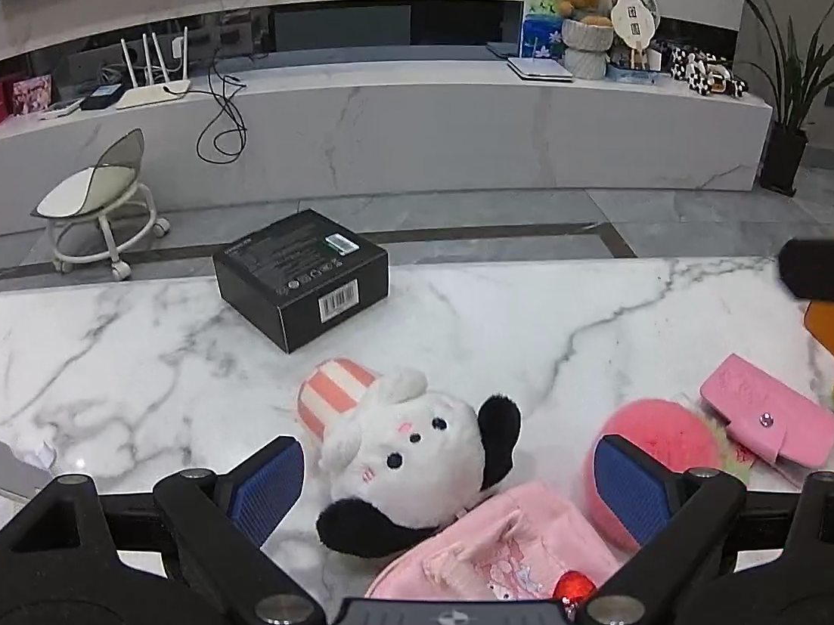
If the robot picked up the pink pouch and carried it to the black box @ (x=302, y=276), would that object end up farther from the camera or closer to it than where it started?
Farther.
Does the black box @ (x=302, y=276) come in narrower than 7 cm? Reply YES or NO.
NO.
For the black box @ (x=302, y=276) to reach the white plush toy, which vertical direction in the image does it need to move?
Down.
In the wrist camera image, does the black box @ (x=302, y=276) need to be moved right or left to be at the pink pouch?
Right.
